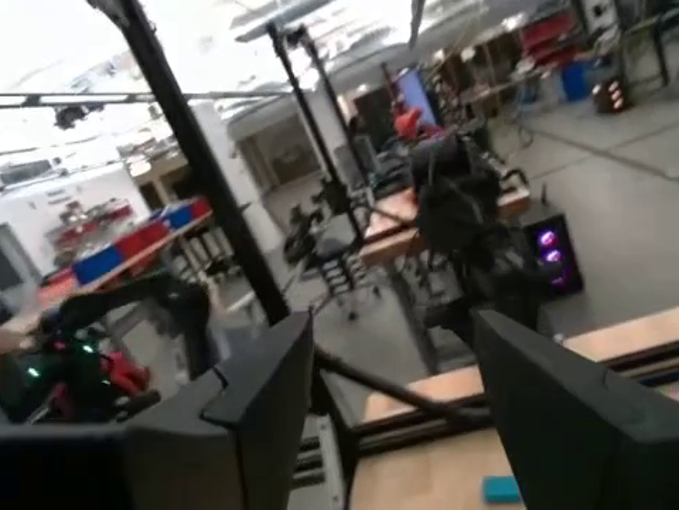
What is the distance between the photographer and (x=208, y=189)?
711 mm

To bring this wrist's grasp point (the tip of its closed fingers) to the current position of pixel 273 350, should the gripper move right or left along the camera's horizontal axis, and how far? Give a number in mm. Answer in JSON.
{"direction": "left", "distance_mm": 27}

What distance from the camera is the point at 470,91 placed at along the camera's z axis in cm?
582.0

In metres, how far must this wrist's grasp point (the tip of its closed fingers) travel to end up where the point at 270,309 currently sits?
0.672

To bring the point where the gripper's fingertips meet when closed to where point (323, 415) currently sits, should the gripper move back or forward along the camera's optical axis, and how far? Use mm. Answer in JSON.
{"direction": "forward", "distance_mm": 714}

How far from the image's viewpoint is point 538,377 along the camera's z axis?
0.076 meters

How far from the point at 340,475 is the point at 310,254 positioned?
4.786 feet

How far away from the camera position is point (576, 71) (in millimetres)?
5801

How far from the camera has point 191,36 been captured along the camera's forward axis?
4966 millimetres

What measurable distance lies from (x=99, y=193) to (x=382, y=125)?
3423 mm

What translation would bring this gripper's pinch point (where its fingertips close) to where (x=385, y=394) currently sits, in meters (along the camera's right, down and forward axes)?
(0.066, 0.224, 0.689)

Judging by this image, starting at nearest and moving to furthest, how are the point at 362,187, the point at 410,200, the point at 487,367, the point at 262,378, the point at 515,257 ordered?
the point at 262,378 → the point at 487,367 → the point at 515,257 → the point at 410,200 → the point at 362,187

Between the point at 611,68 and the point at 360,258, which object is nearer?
the point at 360,258

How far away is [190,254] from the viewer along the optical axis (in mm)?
5916

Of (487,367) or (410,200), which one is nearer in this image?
(487,367)

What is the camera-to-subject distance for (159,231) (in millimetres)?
4963

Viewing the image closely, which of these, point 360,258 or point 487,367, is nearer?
point 487,367

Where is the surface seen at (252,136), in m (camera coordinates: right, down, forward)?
(-1.024, -1.398, 5.475)

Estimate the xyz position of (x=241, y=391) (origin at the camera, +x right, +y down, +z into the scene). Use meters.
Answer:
(-0.014, 0.020, 0.068)

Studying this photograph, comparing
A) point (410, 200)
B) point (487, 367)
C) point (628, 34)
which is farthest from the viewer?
point (628, 34)

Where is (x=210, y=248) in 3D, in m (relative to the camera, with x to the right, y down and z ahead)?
(-1.671, -0.084, 6.030)

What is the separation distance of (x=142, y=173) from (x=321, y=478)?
5.473 metres

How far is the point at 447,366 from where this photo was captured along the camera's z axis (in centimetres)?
226.7

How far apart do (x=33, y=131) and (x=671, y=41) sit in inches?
287.00

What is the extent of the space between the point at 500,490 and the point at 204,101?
5400 mm

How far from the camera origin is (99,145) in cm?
537.0

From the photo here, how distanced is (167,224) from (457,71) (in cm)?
396.5
